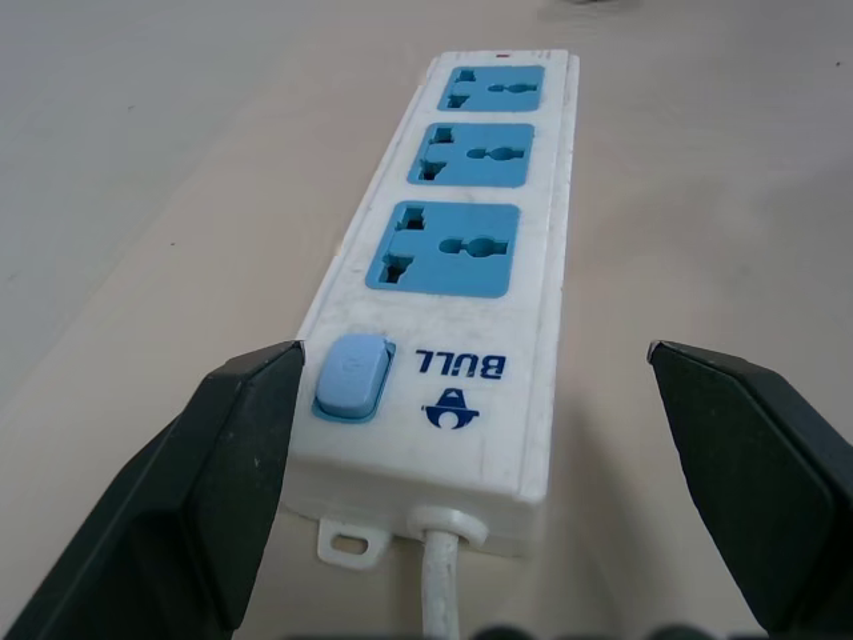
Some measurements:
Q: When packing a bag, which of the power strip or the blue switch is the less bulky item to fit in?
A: the blue switch
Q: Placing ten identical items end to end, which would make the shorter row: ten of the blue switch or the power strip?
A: the blue switch
